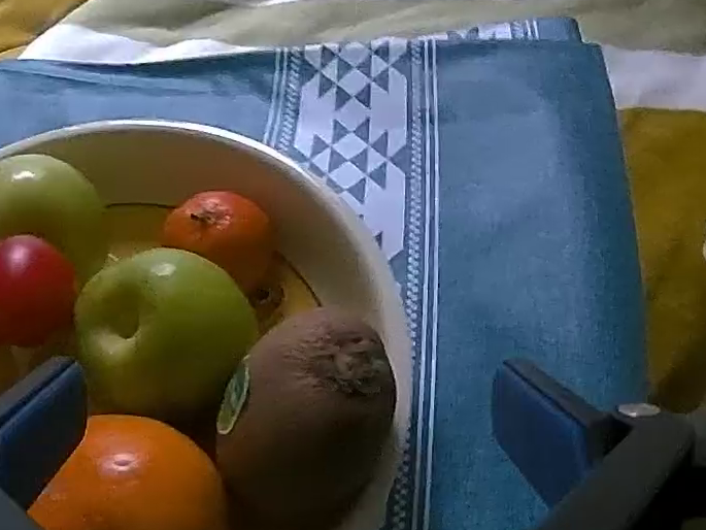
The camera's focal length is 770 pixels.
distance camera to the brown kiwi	169 millimetres
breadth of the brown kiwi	40 millimetres
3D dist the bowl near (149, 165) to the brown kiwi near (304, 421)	137 millimetres
